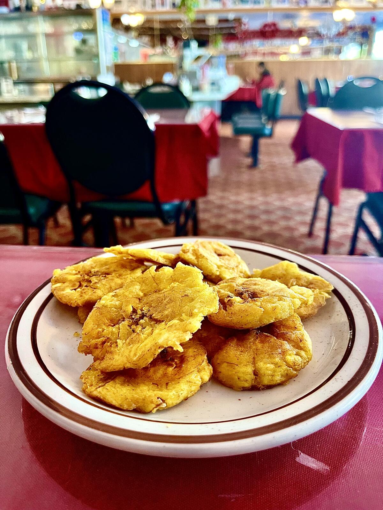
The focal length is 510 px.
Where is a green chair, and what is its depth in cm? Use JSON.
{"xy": [260, 121], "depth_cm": 466.6}
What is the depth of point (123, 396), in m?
1.340
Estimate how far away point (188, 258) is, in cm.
148.0
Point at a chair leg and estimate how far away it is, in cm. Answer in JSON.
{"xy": [315, 208], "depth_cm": 300.3}
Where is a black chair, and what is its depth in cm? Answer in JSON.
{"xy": [108, 159], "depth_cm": 221.1}
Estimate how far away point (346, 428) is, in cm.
136.8
